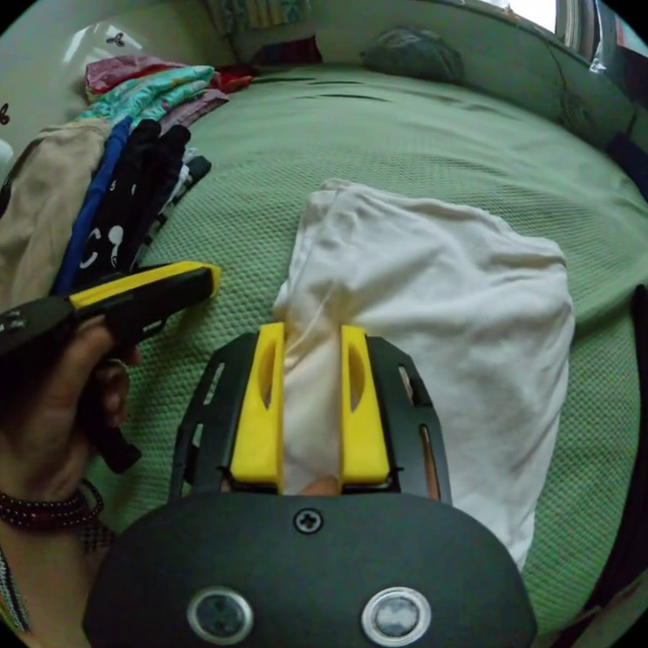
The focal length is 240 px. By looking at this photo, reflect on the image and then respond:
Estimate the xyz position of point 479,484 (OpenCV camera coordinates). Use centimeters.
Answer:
(11.1, 11.1, 12.9)

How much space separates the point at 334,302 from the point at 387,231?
0.296 feet

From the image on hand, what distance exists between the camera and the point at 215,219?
0.25 meters

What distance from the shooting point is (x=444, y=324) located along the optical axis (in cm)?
16.3

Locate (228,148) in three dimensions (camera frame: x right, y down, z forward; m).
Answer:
(-0.168, -0.318, 0.357)

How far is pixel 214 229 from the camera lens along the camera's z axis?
245 mm

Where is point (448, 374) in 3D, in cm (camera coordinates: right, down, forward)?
(8.9, 3.5, 15.7)

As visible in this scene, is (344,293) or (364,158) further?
(364,158)

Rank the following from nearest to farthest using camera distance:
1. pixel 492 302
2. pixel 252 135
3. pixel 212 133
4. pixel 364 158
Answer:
1. pixel 492 302
2. pixel 364 158
3. pixel 252 135
4. pixel 212 133

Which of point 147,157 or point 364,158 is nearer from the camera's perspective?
point 147,157

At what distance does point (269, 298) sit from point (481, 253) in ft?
0.65

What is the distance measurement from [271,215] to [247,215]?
3.0 centimetres

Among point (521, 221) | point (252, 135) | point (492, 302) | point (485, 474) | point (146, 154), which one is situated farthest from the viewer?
point (252, 135)

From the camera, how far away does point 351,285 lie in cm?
17.7

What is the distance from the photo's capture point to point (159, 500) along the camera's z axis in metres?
0.14

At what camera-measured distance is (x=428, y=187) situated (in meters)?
0.26

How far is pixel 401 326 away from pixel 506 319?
0.08 m

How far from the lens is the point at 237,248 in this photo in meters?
0.23

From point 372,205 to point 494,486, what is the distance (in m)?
0.26

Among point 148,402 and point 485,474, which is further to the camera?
point 148,402

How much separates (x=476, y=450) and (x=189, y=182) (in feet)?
1.47

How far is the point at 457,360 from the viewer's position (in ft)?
0.52

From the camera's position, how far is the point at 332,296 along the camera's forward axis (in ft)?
0.58
